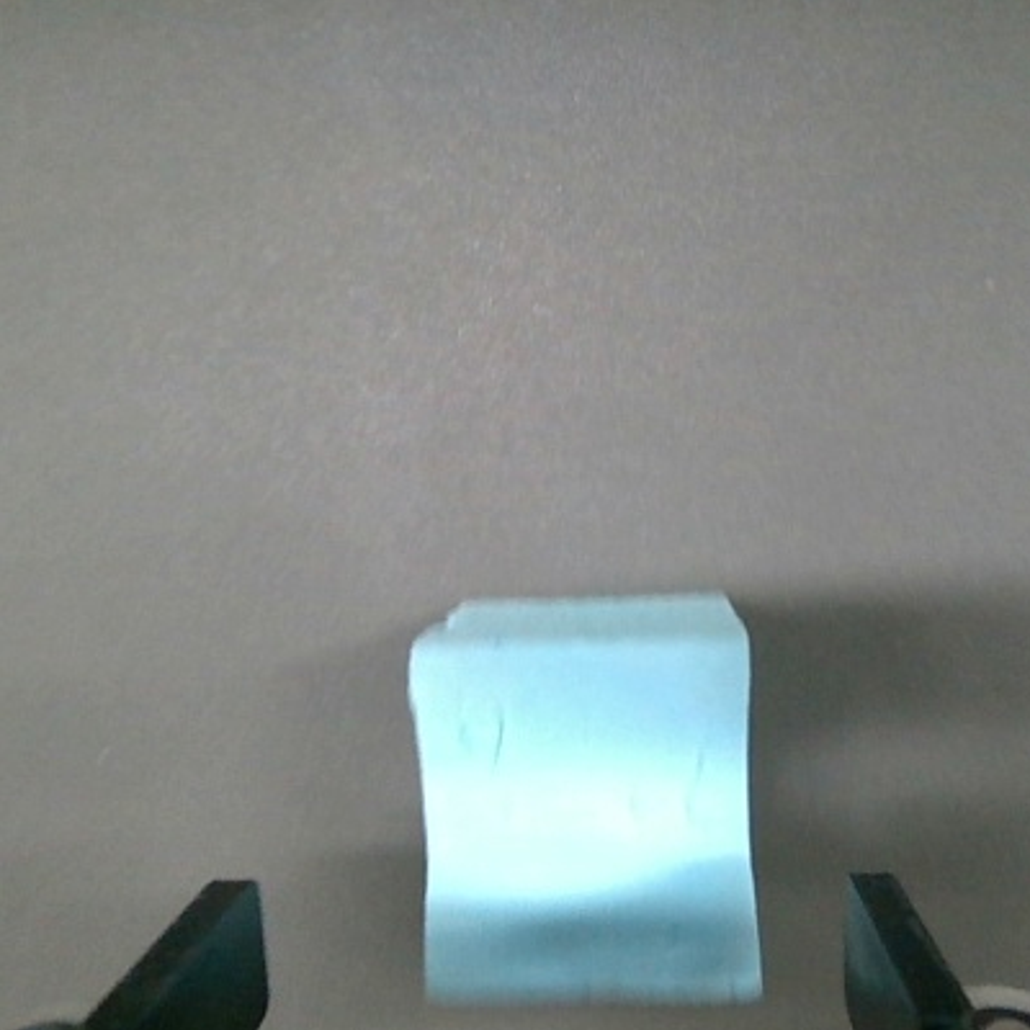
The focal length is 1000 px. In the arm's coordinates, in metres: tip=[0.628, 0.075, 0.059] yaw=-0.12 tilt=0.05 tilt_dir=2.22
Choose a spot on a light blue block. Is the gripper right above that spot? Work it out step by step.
Light blue block: at (580, 722)
Where the gripper would land: (562, 926)
Offset right in the picture ≈ 0.004 m
Offset up in the picture ≈ 0.036 m
Picture right, in the arm's axes = (cos(yaw), sin(yaw)) = (cos(-0.12), sin(-0.12)) = (0.993, -0.120)
Picture up, in the arm's axes = (-sin(yaw), cos(yaw)) = (0.120, 0.993)
Move = offset right · picture right + offset up · picture up = 0.004 · (0.993, -0.120) + 0.036 · (0.120, 0.993) = (0.008, 0.035) m
Target = tip + move = (0.628, 0.075) + (0.008, 0.035) = (0.636, 0.110) m
Length of the move = √(0.008² + 0.035²) = 0.036 m
Lined up (within 0.02 m)? 0.036 ≥ 0.02, so no
